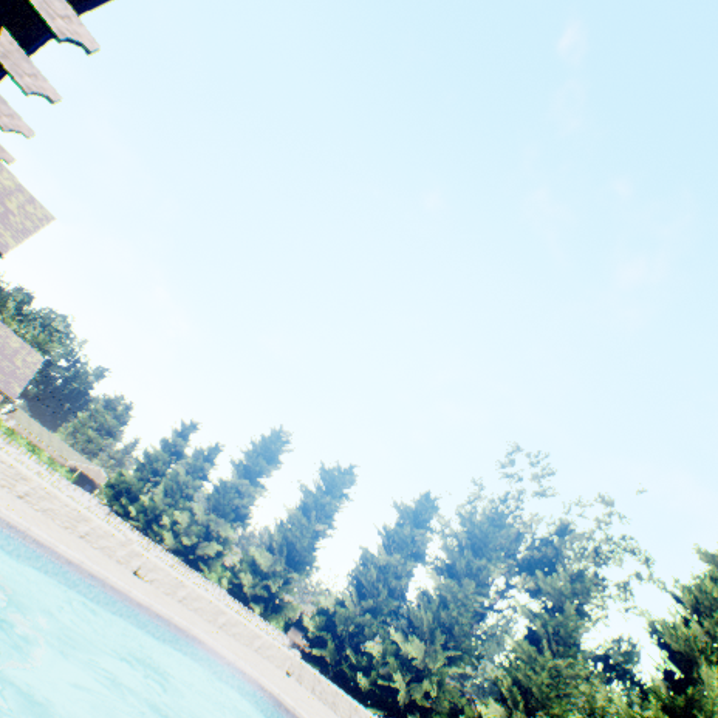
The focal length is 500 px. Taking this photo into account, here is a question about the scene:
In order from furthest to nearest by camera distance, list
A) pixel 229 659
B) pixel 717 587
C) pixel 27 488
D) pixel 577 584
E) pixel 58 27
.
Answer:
1. pixel 577 584
2. pixel 717 587
3. pixel 27 488
4. pixel 229 659
5. pixel 58 27

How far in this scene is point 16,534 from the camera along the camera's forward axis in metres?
12.4

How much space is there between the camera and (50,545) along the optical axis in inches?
507

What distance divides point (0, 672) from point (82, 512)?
752cm

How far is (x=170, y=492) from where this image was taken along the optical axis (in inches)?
1710

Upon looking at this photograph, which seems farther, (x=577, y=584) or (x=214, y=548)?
(x=214, y=548)

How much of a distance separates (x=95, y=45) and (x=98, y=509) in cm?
2243

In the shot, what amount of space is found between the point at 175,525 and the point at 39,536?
26.1 m

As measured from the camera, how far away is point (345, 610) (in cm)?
2632

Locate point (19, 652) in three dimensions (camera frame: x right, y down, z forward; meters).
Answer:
(-8.33, 7.24, 12.50)

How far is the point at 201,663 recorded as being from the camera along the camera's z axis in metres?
15.5

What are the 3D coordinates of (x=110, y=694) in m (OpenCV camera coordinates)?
(-6.85, 9.30, 13.95)

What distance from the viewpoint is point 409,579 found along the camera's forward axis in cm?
2940

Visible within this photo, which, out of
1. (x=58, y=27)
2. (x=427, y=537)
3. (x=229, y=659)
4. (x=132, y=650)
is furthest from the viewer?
(x=427, y=537)

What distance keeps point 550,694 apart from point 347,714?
8.47m

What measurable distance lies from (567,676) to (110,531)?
1948 centimetres

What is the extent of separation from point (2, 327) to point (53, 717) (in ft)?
137

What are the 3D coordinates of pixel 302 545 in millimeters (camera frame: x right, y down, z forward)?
(-3434, 11614, 30842)

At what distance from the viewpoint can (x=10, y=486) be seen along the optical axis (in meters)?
16.5

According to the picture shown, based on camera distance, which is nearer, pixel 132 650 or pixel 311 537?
pixel 132 650

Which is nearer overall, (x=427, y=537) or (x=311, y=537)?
(x=427, y=537)

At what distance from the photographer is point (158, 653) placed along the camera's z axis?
14.8 meters

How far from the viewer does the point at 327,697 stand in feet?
71.9
